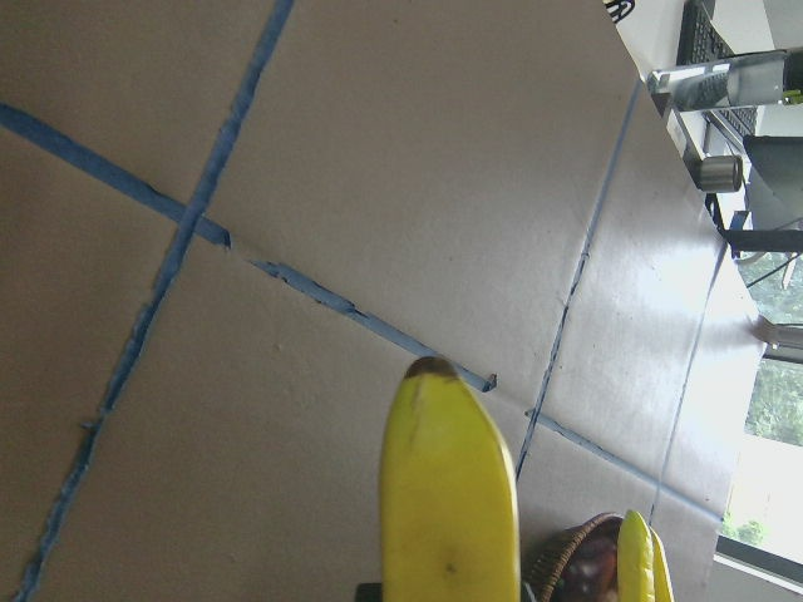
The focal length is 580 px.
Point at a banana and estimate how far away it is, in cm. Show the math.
Location: (447, 483)
Edge pixels: (380, 479), (513, 479)
Size in pixels = 513 - 380 = 133 px
True size ≈ 3.1 cm
Depth = focal length * true size / size in pixels = 580 * 3.1 / 133 = 13.5 cm
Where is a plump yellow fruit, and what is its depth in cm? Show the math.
Location: (634, 554)
Edge pixels: (617, 556), (653, 556)
Size in pixels = 653 - 617 = 36 px
True size ≈ 3.5 cm
Depth = focal length * true size / size in pixels = 580 * 3.5 / 36 = 56.4 cm
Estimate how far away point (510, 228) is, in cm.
51.0
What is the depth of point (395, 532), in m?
0.133
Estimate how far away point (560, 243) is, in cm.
57.4
